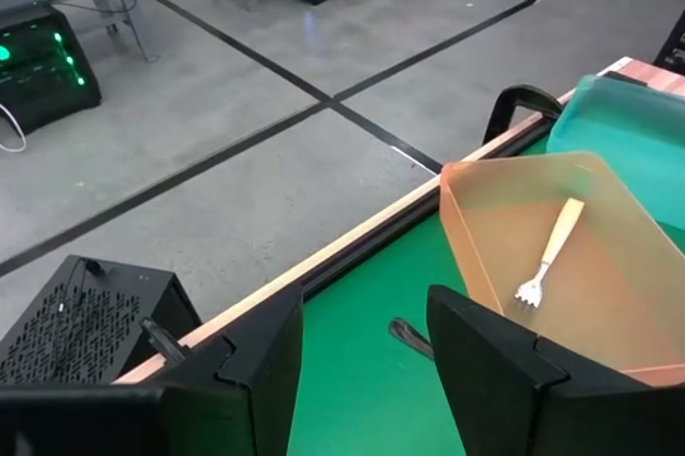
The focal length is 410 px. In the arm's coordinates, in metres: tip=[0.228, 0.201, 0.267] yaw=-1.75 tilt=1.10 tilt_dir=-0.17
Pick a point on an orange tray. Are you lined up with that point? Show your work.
Orange tray: at (628, 331)
Spot straight below the gripper: below the picture
Error right in the picture ~ 0.273 m
Error up in the picture ~ 0.136 m
Picture right, in the arm's axes = (cos(yaw), sin(yaw)) = (cos(-1.75), sin(-1.75)) = (-0.178, -0.984)
Picture up, in the arm's axes = (-sin(yaw), cos(yaw)) = (0.984, -0.178)
Move = error right * picture right + error up * picture up = 0.273 * (-0.178, -0.984) + 0.136 * (0.984, -0.178) = (0.085, -0.293) m
New position = tip + move = (0.228, 0.201) + (0.085, -0.293) = (0.313, -0.092) m
Distance to move = sqrt(0.085**2 + (-0.293)**2) = 0.305 m
Lined up (within 0.02 m)? 0.305 >= 0.02, so no
